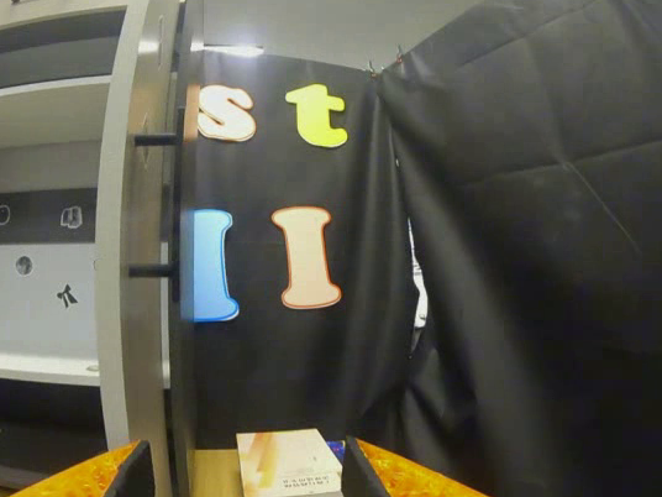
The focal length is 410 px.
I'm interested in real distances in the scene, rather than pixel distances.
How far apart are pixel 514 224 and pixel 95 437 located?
3.169ft

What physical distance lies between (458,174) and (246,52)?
80.4 cm

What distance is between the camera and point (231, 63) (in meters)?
1.10

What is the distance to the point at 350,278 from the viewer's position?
1.09 m

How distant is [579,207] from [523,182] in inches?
5.94

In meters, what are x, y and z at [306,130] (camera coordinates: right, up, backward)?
(-0.060, 0.403, -1.137)

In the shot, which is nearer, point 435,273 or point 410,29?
point 435,273

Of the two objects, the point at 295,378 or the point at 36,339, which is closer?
the point at 36,339

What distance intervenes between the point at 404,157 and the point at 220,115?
55.6 centimetres

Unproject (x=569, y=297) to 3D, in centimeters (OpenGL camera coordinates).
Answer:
(45.1, -8.8, -63.0)

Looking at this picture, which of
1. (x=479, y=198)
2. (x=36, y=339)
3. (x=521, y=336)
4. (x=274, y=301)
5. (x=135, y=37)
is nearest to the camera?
(x=135, y=37)

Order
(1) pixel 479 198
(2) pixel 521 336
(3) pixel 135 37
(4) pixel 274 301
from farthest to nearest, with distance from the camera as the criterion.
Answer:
(4) pixel 274 301, (1) pixel 479 198, (2) pixel 521 336, (3) pixel 135 37

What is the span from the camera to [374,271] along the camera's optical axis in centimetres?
110.7

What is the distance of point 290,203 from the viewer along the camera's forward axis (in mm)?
1053

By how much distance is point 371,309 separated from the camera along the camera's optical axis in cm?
108.7

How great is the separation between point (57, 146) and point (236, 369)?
0.71 metres

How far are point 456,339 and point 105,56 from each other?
102.7cm

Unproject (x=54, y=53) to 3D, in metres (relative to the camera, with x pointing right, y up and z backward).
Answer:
(-0.455, 0.414, -0.488)

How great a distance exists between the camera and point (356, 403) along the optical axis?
102.3 centimetres

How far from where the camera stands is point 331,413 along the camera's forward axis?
38.99 inches

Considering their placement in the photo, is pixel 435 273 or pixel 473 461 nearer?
pixel 473 461

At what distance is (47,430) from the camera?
21.28 inches

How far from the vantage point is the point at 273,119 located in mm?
1099
